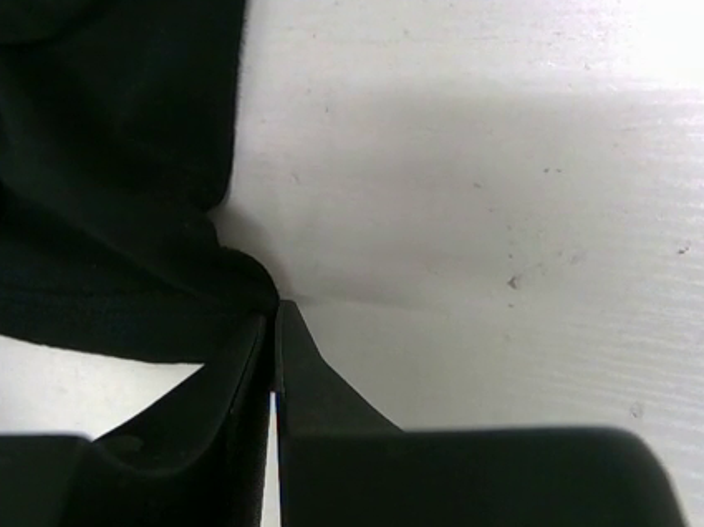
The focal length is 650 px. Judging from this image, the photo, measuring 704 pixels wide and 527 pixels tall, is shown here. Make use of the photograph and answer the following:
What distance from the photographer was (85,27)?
6.01 inches

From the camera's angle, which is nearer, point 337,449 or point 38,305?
point 337,449

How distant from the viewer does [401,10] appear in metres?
0.128

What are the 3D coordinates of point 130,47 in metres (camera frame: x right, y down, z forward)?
(-0.053, -0.052, 0.150)

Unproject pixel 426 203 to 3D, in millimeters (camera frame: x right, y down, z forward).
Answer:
(15, -13, 137)

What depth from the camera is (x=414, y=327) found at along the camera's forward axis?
146mm

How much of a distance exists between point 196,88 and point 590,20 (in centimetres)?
8.4

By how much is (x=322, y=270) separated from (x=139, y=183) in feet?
0.167

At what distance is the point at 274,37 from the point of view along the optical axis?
139mm

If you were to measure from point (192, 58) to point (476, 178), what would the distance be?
0.069 m

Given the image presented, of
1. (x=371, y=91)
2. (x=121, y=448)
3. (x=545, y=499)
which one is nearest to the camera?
(x=545, y=499)

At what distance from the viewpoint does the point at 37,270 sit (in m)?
0.179

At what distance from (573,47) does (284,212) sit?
0.070 meters

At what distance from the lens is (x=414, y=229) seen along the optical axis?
14.0 cm

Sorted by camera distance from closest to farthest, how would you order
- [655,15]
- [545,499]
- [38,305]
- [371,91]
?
[545,499]
[655,15]
[371,91]
[38,305]

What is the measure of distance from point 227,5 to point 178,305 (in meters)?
0.075

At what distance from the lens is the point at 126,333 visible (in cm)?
17.5

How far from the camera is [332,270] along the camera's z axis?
15.0 centimetres

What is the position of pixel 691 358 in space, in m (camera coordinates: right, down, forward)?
(0.063, 0.018, 0.126)

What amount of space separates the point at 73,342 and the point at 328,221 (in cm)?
9.0

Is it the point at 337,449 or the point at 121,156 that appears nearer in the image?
the point at 337,449

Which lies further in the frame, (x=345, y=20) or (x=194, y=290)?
(x=194, y=290)

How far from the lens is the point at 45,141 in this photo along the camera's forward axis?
0.158m
